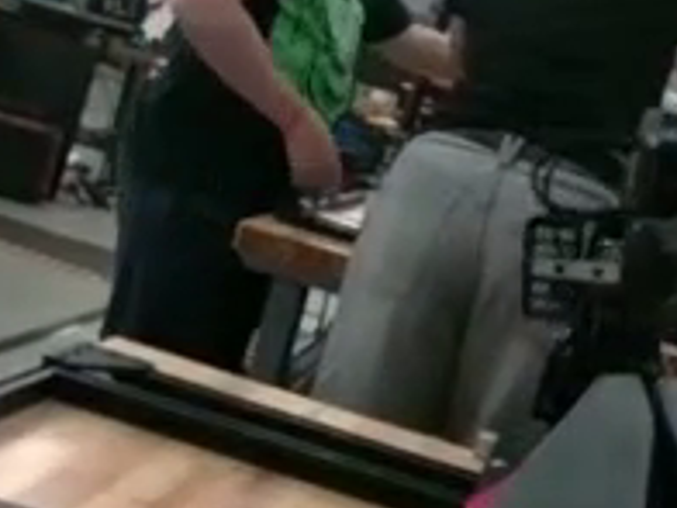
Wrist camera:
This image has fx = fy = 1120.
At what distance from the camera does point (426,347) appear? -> 4.3 ft
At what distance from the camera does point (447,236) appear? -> 4.2 ft
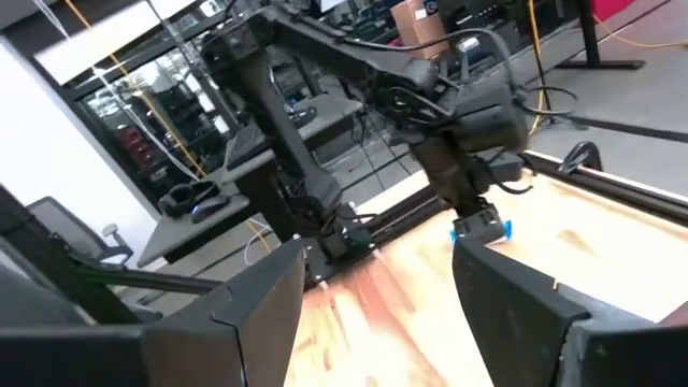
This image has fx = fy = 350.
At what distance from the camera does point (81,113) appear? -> 10.0 ft
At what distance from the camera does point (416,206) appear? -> 2.2 ft
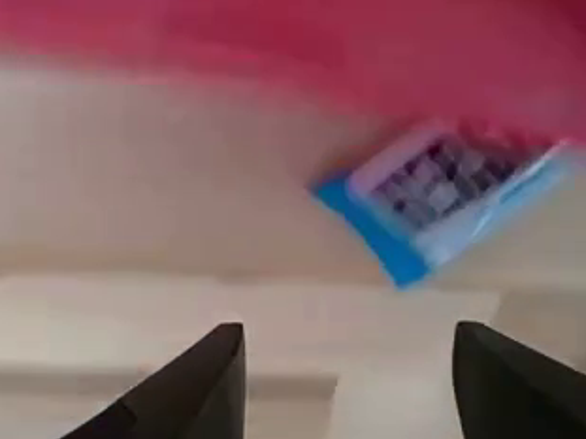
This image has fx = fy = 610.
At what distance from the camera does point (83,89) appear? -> 0.4 ft
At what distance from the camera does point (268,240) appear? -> 0.5 ft
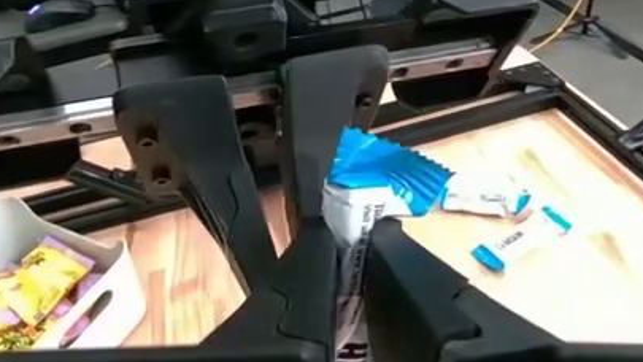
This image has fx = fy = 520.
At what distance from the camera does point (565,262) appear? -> 1.6 ft
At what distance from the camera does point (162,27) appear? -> 0.5 ft
